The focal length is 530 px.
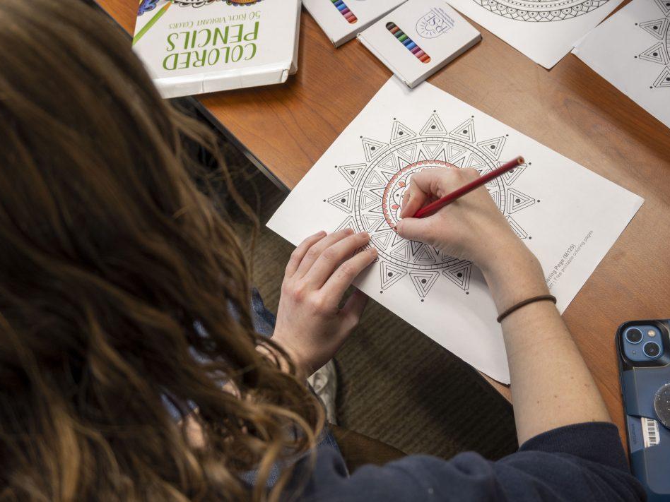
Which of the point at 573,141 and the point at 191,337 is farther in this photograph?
the point at 573,141

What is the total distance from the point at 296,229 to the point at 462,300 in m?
0.22

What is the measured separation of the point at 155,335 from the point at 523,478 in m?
0.33

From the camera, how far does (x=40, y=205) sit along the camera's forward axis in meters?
0.32

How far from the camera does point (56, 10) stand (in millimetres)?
340

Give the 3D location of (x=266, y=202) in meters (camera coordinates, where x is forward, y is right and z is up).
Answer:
(1.33, -0.17, 0.12)

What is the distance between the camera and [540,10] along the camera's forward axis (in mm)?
715

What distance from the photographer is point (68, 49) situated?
1.09ft

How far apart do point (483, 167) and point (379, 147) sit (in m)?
0.13

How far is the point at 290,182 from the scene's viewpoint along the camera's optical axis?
2.24 feet

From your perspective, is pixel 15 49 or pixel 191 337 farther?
pixel 191 337

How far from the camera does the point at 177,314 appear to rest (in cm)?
42

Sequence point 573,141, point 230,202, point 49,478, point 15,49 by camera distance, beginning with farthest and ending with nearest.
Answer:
point 230,202 → point 573,141 → point 49,478 → point 15,49

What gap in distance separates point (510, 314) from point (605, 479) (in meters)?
0.17

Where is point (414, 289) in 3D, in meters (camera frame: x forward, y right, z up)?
(0.62, 0.09, -0.05)

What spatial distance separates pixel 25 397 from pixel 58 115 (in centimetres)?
20

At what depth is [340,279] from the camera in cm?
61

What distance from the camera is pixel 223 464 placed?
1.40 feet

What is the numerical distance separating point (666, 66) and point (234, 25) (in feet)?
1.87

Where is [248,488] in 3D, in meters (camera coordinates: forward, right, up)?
(0.42, -0.07, -0.19)

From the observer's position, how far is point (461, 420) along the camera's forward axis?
110cm

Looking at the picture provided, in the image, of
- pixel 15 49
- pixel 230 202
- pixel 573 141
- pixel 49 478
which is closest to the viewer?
pixel 15 49

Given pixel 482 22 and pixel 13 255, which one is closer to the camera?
pixel 13 255
